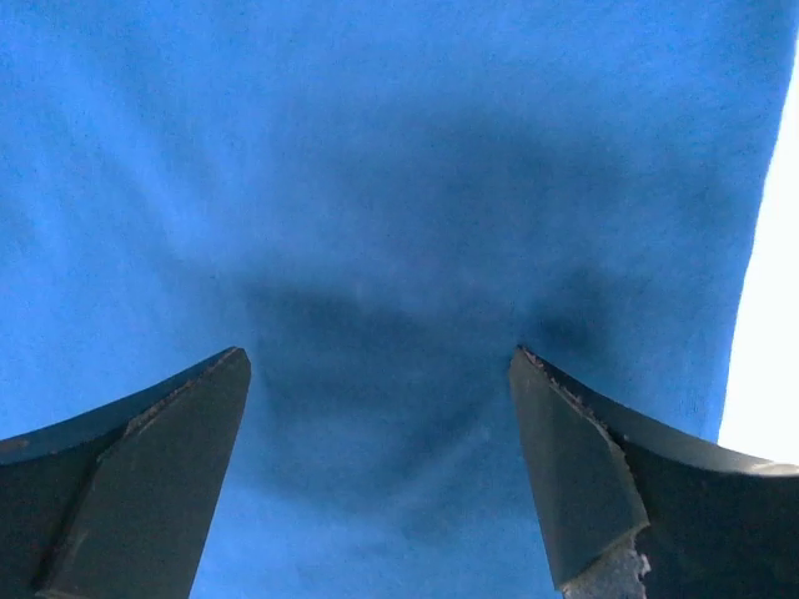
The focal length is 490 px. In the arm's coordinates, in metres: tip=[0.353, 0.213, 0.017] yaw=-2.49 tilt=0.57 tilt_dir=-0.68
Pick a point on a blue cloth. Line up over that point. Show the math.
Blue cloth: at (372, 194)
Spot straight below the gripper: (380, 358)
Error right in the image ≈ -0.002 m
Error up in the image ≈ 0.050 m
Image right, in the arm's axes = (cos(yaw), sin(yaw)) = (cos(-2.49), sin(-2.49)) = (-0.795, -0.606)
Image up, in the arm's axes = (-sin(yaw), cos(yaw)) = (0.606, -0.795)
Move = error right · image right + error up · image up = -0.002 · (-0.795, -0.606) + 0.050 · (0.606, -0.795) = (0.032, -0.039) m
Target = tip + move = (0.353, 0.213) + (0.032, -0.039) = (0.385, 0.174) m
Distance to move = √(0.032² + (-0.039)²) = 0.050 m
Lined up before moving (within 0.02 m)? 0.050 ≥ 0.02, so no
